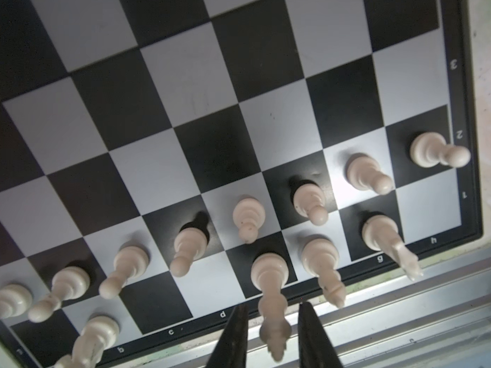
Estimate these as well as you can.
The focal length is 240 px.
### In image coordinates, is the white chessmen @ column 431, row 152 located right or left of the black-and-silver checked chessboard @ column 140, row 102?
right

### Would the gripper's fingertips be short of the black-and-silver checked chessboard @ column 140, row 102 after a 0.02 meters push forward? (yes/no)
yes

